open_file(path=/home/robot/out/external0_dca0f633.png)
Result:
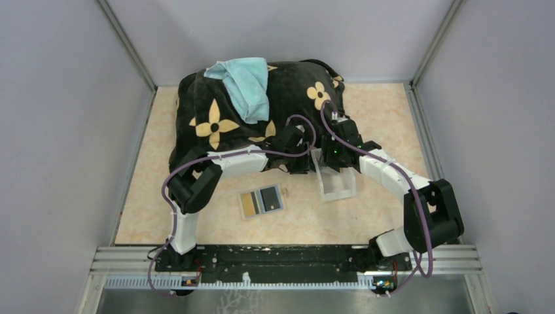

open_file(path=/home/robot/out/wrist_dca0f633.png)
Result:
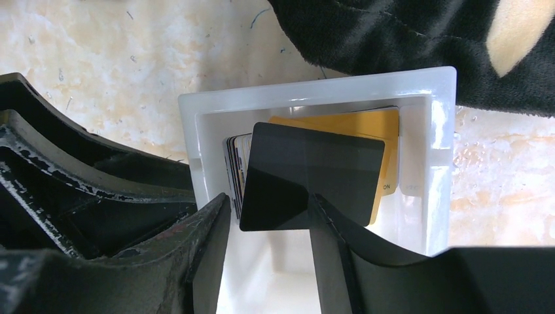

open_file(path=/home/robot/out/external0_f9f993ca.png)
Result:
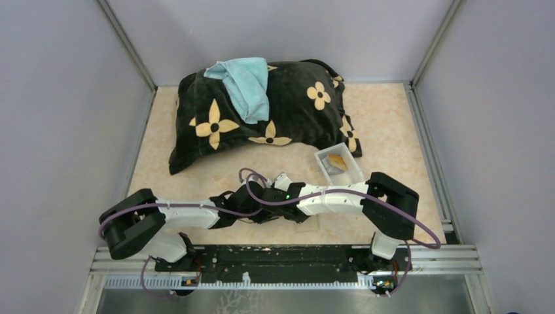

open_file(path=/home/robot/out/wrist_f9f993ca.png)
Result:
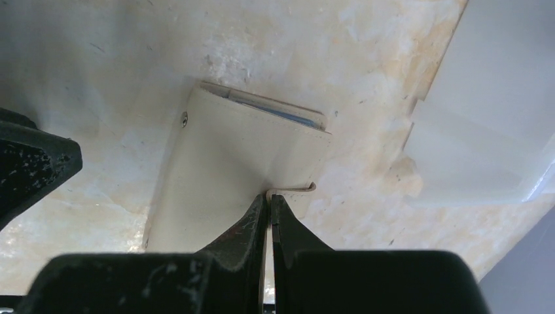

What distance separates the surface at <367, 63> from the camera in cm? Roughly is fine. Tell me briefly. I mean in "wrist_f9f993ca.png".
The camera is 15 cm from the surface at <367, 63>.

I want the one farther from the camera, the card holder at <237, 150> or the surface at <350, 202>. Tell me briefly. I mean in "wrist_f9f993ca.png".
The surface at <350, 202> lies farther out.

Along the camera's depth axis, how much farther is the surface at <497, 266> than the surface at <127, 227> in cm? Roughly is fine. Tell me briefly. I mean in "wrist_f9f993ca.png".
By about 33 cm.

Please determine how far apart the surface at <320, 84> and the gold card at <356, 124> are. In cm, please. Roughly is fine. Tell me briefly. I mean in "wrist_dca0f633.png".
Best guess: 4 cm.

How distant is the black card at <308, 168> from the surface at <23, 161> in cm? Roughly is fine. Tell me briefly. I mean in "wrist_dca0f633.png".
Close to 11 cm.

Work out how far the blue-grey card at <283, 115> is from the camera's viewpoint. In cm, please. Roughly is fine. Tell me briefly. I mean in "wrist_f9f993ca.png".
Roughly 15 cm from the viewpoint.

